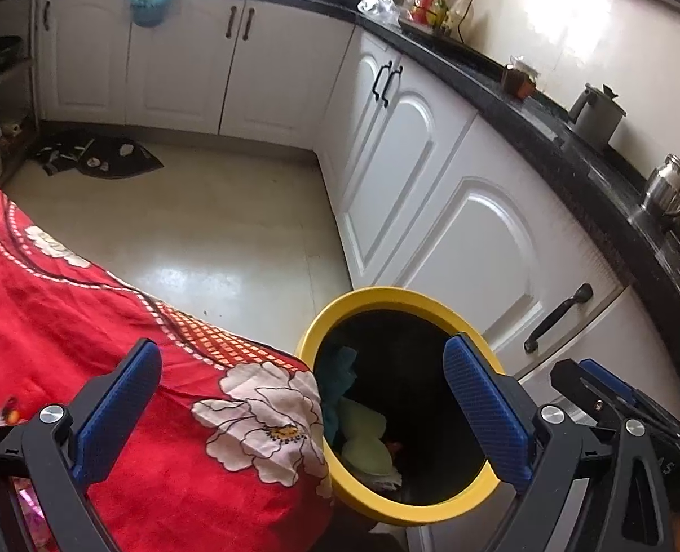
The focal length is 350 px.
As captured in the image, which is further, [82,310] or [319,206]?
[319,206]

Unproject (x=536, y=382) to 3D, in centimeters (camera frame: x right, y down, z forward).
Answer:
(26.7, 14.6, 39.8)

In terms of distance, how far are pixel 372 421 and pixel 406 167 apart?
21.60 inches

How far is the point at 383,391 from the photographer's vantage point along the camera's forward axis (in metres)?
0.515

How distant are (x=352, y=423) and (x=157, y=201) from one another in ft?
3.305

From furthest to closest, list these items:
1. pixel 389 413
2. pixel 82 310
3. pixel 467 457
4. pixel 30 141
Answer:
pixel 30 141
pixel 389 413
pixel 467 457
pixel 82 310

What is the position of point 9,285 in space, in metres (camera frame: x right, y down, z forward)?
(-0.260, 0.015, 0.183)

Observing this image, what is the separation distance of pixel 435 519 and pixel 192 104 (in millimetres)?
1444

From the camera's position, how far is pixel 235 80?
3.710 ft

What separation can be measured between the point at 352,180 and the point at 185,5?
2.868ft

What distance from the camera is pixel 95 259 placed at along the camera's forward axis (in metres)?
0.838

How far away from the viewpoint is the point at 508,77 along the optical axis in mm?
630

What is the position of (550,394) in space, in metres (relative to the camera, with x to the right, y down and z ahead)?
(0.276, 0.157, 0.373)

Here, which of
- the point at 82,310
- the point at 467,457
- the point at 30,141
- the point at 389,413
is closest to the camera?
the point at 82,310

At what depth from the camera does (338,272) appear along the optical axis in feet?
3.802

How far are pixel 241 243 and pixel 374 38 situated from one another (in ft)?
2.673

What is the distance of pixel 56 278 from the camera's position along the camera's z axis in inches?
8.25

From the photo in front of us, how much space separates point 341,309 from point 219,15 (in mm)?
1162

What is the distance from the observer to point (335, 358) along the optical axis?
1.425 ft

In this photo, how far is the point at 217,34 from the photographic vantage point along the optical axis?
965mm

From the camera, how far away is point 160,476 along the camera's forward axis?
0.161 m

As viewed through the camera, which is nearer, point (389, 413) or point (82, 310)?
point (82, 310)
